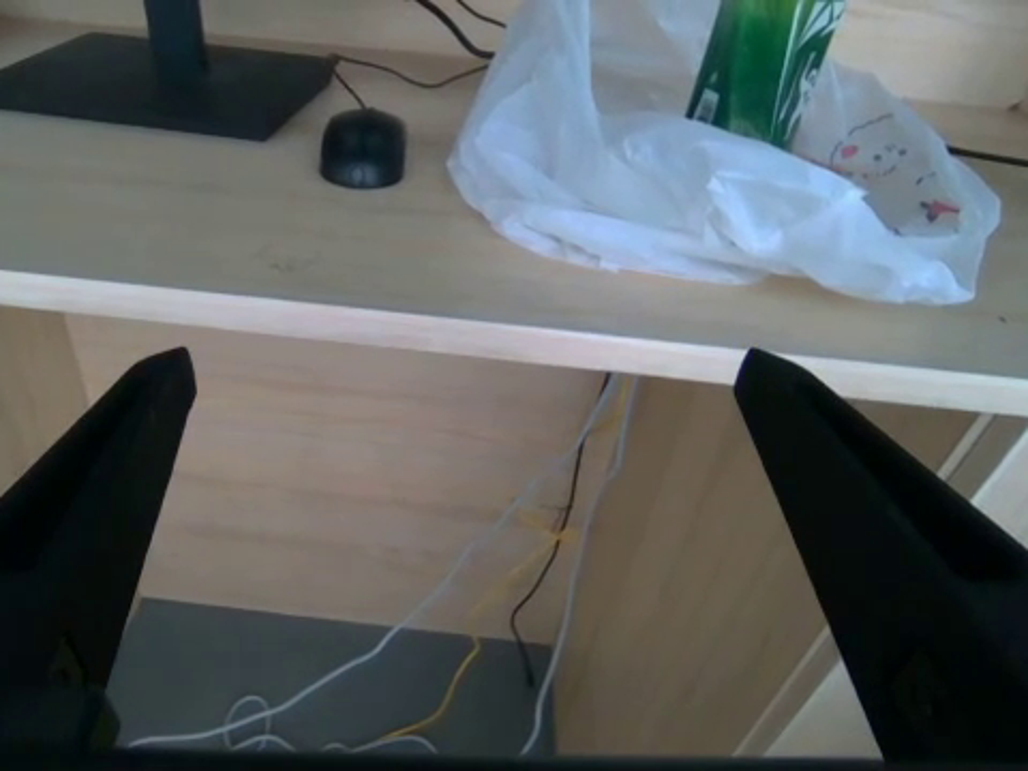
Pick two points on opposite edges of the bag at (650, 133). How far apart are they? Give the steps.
Real size ~ 27.1 cm
Endpoints: (469, 112), (975, 172)
Size in pixels = sqrt((975 - 469)**2 + (172 - 112)**2) = 510 px
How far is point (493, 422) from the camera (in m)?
0.897
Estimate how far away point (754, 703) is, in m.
0.500
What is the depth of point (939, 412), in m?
0.348
